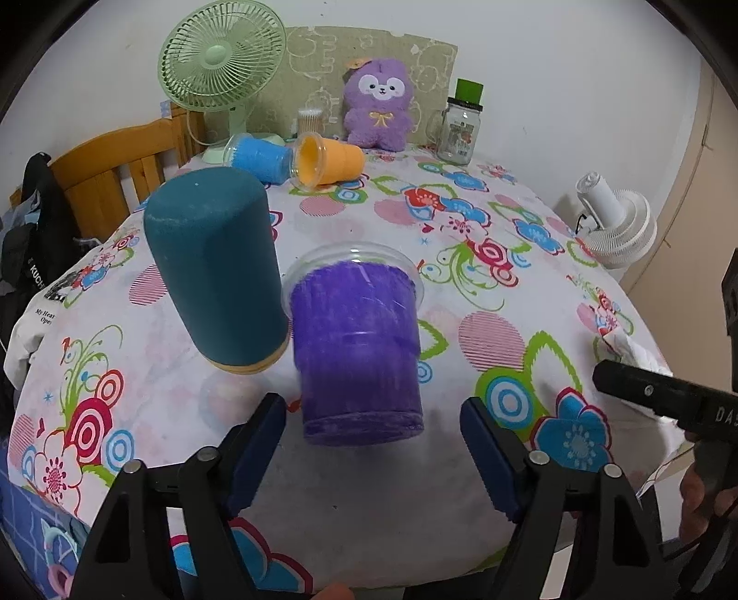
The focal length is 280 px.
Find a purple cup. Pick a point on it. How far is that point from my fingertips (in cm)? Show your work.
Where the fingertips would meet: at (370, 395), depth ≈ 13.1 cm
Purple cup: at (358, 342), depth ≈ 10.5 cm
Forward = object depth − fingertip depth = 10.5 − 13.1 = -2.6 cm
Right of the fingertips ≈ -0.5 cm
Down from the fingertips ≈ -2.7 cm
Total distance = √(forward² + right² + down²) = √((-2.6)² + (-0.5)² + (-2.7)²) = 3.8 cm
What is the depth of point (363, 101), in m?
0.43
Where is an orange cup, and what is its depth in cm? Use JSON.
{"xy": [328, 159], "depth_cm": 29.2}
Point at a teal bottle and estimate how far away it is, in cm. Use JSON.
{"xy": [217, 268], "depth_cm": 9.9}
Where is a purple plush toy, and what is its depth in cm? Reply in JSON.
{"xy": [378, 106], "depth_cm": 42.9}
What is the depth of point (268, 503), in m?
0.11
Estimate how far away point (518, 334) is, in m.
0.20
